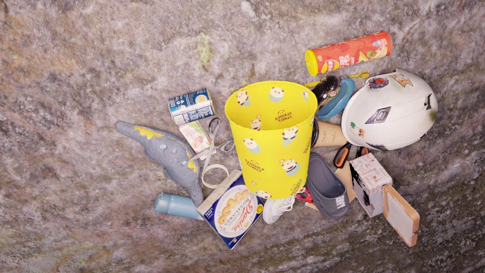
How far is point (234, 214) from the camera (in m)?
1.06
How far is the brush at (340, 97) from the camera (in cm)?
97.3
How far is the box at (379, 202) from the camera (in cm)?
105.8
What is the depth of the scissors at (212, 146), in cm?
97.0
